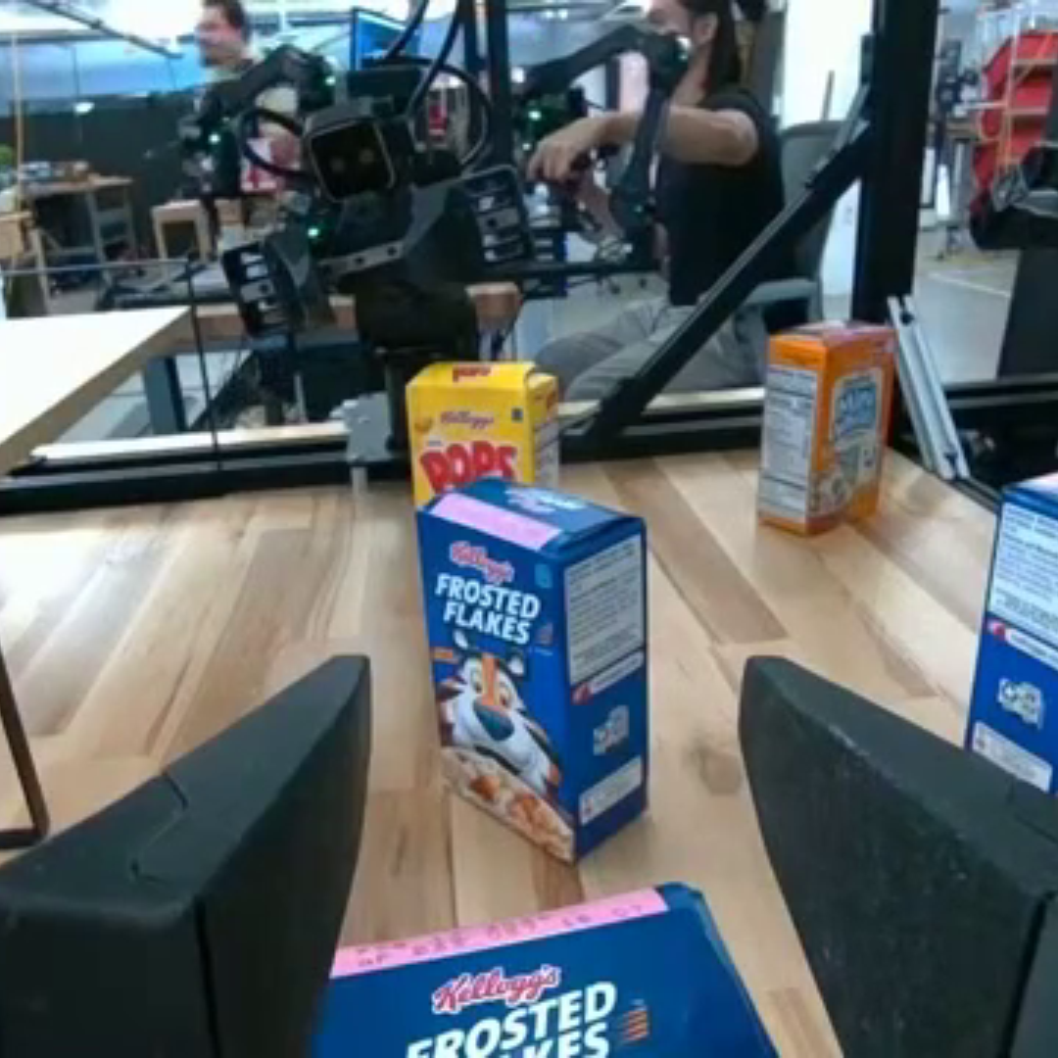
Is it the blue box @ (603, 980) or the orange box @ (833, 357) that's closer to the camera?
The blue box
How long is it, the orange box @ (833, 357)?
12.8 cm
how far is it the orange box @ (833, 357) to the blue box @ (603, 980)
48.7 cm
